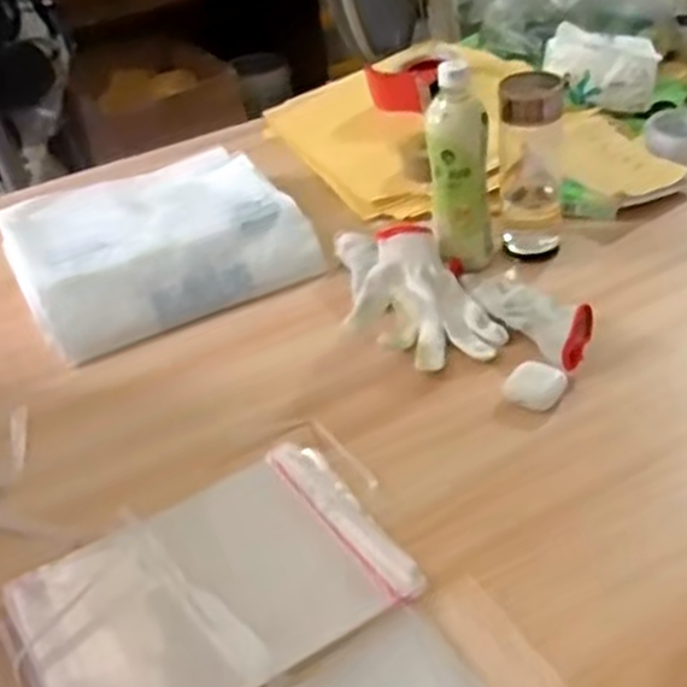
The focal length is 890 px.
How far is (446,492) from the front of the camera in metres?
0.717

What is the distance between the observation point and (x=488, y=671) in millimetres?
552

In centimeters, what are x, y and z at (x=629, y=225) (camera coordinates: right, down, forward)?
(33.0, -13.4, 100.9)

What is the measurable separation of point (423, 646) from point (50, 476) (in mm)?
387

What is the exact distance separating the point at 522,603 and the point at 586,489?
0.335ft

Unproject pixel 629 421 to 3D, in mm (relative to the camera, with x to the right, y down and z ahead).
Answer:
(236, 64, 713)

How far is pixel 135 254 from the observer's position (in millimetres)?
968

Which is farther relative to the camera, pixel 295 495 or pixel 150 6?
pixel 150 6

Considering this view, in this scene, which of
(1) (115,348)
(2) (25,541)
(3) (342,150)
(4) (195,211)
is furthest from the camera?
(3) (342,150)

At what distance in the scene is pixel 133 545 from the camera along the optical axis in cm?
66.2

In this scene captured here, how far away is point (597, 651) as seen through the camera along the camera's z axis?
2.073ft

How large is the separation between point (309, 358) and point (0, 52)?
5.108ft

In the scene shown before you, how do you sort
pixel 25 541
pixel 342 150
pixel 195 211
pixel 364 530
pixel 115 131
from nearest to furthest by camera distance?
pixel 364 530 → pixel 25 541 → pixel 195 211 → pixel 342 150 → pixel 115 131

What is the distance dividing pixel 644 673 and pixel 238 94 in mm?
2268

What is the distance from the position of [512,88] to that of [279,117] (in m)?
0.558

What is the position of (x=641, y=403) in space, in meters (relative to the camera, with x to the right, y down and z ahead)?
(0.251, 0.050, 0.726)

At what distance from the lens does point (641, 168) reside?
1.043m

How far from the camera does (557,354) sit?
2.644 feet

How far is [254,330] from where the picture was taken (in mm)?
932

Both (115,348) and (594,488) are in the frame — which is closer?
(594,488)

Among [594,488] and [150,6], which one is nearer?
[594,488]

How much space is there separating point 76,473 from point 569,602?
435 millimetres

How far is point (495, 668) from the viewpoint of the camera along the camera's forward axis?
0.552 meters
